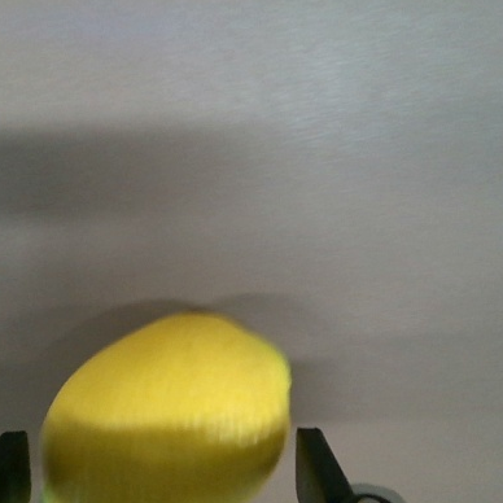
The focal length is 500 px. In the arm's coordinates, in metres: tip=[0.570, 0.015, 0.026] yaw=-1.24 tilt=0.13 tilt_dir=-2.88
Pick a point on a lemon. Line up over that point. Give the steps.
Lemon: at (165, 449)
Where the gripper would land: (163, 441)
Gap right in the picture ≈ 0.002 m
Gap up in the picture ≈ 0.013 m
Picture right, in the arm's axes = (cos(yaw), sin(yaw)) = (cos(-1.24), sin(-1.24)) = (0.325, -0.946)
Picture up, in the arm's axes = (-sin(yaw), cos(yaw)) = (0.946, 0.325)
Move = gap right × picture right + gap up × picture up = 0.002 × (0.325, -0.946) + 0.013 × (0.946, 0.325) = (0.013, 0.002) m
Target = tip + move = (0.570, 0.015) + (0.013, 0.002) = (0.583, 0.017) m
Distance to move = √(0.013² + 0.002²) = 0.013 m
Lined up to begin with (within 0.02 m)? 0.013 < 0.02, so yes
